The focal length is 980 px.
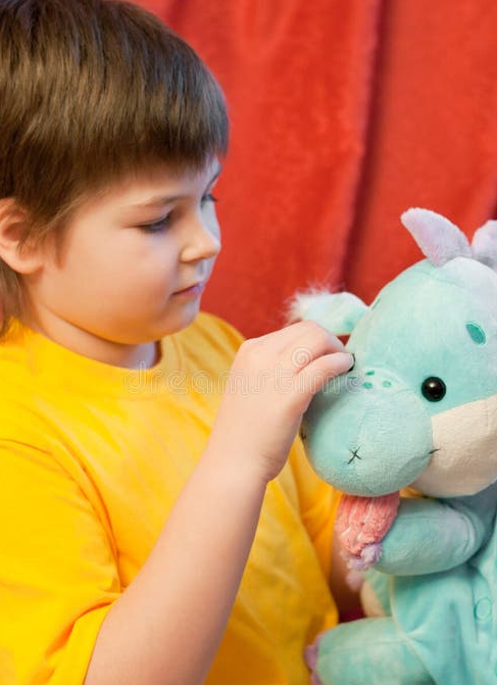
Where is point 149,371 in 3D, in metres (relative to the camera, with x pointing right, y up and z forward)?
(-0.09, -0.02, 0.85)

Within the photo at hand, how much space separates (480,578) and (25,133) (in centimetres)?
47

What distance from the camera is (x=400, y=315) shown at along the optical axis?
0.65 metres

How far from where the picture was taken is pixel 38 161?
748 millimetres

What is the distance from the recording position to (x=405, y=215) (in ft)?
2.16

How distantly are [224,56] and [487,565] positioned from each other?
74 cm

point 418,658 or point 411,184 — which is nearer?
point 418,658

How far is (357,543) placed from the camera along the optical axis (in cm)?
66

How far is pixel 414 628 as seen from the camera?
711mm

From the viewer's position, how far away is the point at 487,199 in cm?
117

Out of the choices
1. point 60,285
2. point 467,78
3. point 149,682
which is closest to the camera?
point 149,682

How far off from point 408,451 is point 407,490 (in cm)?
13

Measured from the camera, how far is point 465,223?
118 centimetres

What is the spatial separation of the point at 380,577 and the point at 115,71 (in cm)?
45

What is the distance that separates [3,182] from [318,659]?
457mm

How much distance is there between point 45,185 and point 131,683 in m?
0.37

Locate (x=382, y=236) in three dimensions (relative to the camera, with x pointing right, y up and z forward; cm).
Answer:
(16, 13, 120)

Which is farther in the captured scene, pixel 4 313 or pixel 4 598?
pixel 4 313

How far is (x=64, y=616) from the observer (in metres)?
0.66

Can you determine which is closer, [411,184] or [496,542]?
[496,542]

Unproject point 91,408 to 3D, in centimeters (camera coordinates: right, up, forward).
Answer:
(-13, -5, 79)

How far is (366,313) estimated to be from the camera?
697 mm

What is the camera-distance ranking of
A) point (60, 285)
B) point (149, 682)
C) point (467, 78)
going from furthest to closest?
1. point (467, 78)
2. point (60, 285)
3. point (149, 682)
